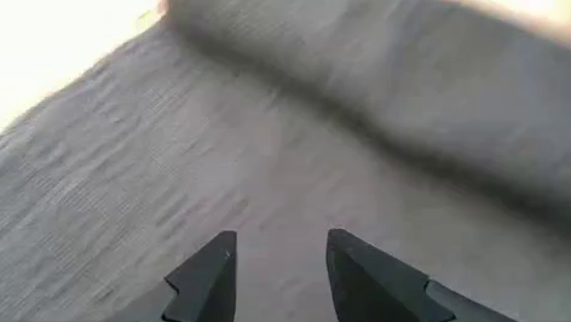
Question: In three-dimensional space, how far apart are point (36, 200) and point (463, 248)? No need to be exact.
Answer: 6 inches

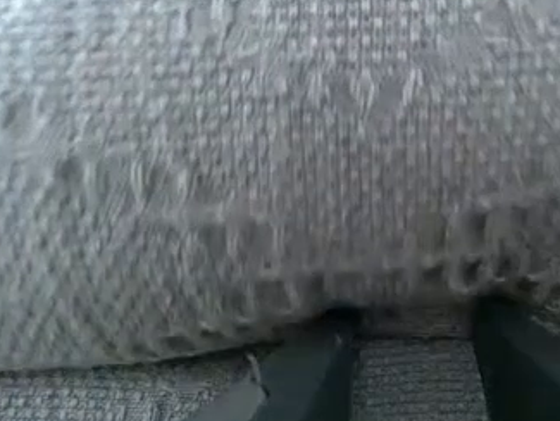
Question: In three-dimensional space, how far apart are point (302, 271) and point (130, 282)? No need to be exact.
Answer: 1 inch

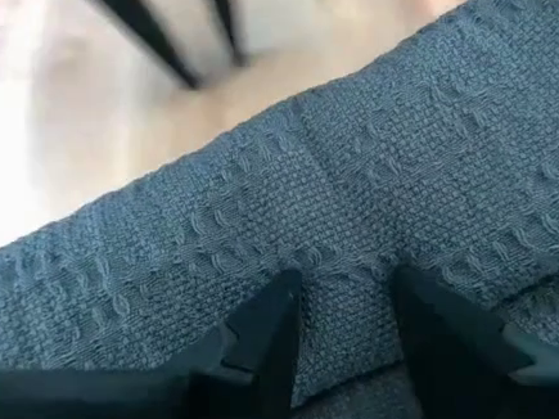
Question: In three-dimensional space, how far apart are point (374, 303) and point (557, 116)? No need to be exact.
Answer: 3 inches

